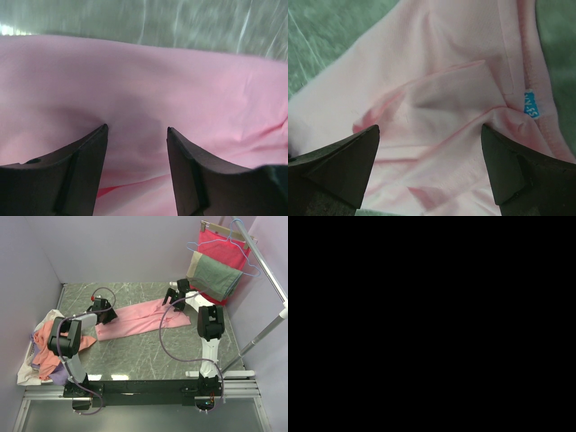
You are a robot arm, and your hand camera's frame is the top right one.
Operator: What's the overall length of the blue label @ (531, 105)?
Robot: 2.1 cm
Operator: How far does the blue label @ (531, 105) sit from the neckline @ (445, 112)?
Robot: 6.5 cm
